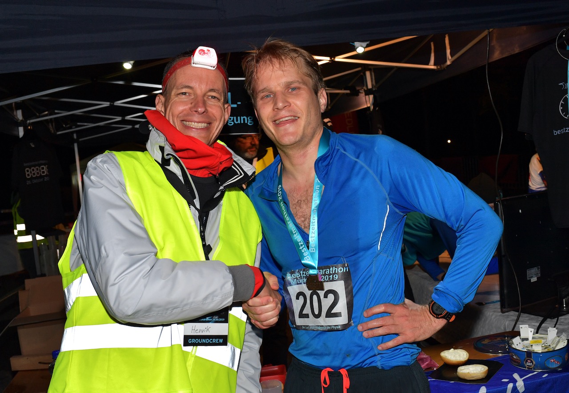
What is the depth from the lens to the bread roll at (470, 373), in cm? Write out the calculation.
Edge pixels: (456, 372), (488, 372)
True size parallel to the image plane ≈ 15.5 cm
Size in pixels = 488 − 456 = 32 px
Focal length ≈ 470 px
Depth = focal length × true size / size in pixels = 470 × 15.5 / 32 = 227.7 cm
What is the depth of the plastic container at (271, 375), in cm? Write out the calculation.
Edge pixels: (260, 375), (286, 375)
True size parallel to the image plane ≈ 14.5 cm
Size in pixels = 286 − 260 = 26 px
Depth = focal length × true size / size in pixels = 470 × 14.5 / 26 = 262.1 cm
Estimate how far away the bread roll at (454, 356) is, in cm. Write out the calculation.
Edge pixels: (440, 355), (468, 357)
True size parallel to the image plane ≈ 15.4 cm
Size in pixels = √((468 − 440)² + (357 − 355)²) = 28 px
Depth = focal length × true size / size in pixels = 470 × 15.4 / 28 = 258.5 cm
